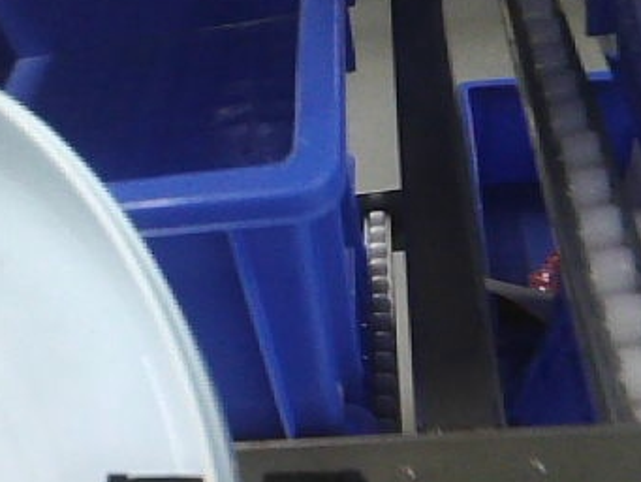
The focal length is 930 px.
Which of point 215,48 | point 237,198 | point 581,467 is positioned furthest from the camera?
point 215,48

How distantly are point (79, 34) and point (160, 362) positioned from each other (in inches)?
28.59

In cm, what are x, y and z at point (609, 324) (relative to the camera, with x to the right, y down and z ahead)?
(14.6, 4.3, 48.8)

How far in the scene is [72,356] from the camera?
0.145 meters

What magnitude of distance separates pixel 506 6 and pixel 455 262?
0.285 m

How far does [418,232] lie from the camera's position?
1.829ft

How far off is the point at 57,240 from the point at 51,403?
27 mm

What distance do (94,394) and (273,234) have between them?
0.199 metres

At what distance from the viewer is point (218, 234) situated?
0.341 metres

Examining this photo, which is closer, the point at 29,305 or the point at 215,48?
the point at 29,305

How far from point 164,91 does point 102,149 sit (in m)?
0.082

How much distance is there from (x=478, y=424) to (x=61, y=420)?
336mm

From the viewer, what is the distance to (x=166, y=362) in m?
0.136

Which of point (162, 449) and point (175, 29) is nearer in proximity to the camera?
point (162, 449)

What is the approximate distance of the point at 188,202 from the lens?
1.086 feet

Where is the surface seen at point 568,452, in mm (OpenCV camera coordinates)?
(112, 96, 431)

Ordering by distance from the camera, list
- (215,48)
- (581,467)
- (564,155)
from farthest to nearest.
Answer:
(215,48) → (564,155) → (581,467)

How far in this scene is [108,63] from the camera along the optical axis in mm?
798

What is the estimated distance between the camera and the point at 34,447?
146mm

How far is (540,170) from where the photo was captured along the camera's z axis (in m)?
0.607

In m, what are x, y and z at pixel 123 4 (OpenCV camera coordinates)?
(-0.168, -0.201, 0.790)

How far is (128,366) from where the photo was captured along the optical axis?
0.140m
